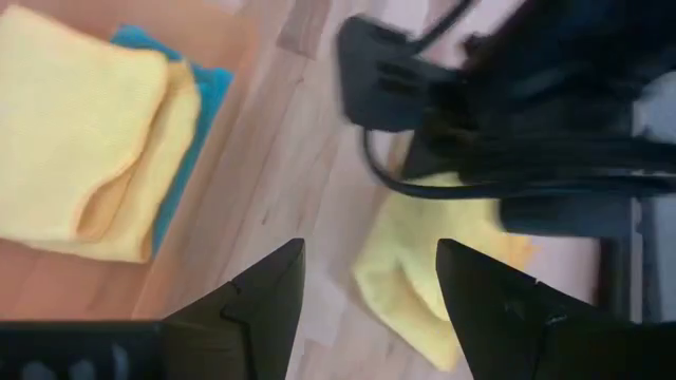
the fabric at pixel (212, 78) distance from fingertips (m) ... 0.209
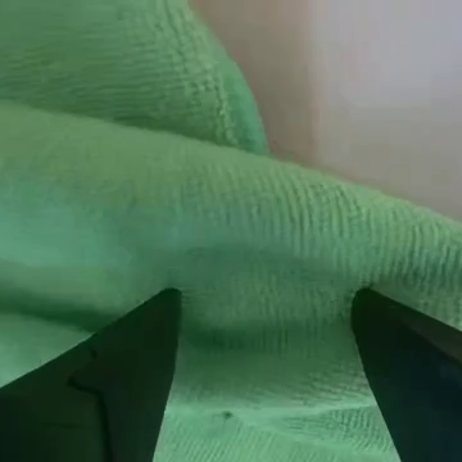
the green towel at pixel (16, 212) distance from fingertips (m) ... 0.065
